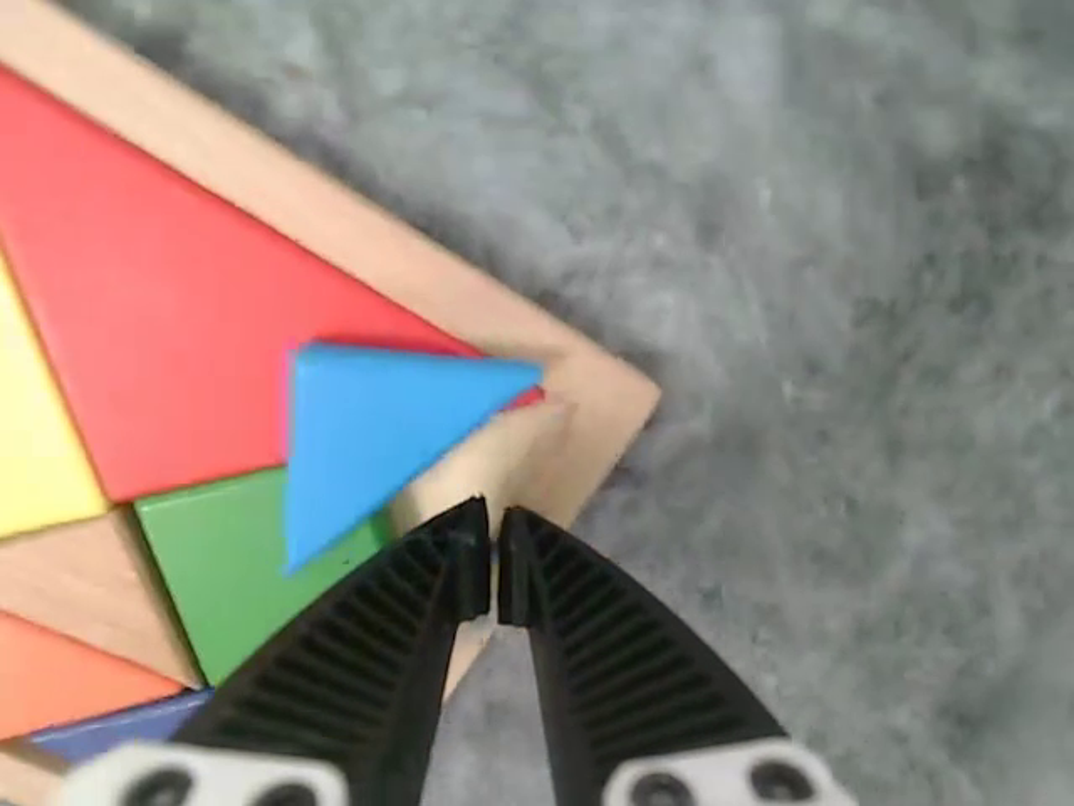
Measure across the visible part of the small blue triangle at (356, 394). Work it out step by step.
Physical size ≈ 2.5 cm
Endpoints: (318, 343), (418, 475)
Apparent size = √((418 − 318)² + (475 − 343)²) = 166 px
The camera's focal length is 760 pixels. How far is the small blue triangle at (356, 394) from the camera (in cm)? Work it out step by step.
Depth = focal length × physical size / apparent size = 760 × 2.5 / 166 = 11.4 cm
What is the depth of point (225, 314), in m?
0.112
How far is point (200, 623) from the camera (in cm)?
12.6
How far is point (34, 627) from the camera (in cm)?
12.6
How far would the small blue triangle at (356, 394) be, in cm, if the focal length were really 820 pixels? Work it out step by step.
Depth = focal length × physical size / apparent size = 820 × 2.5 / 166 = 12.3 cm
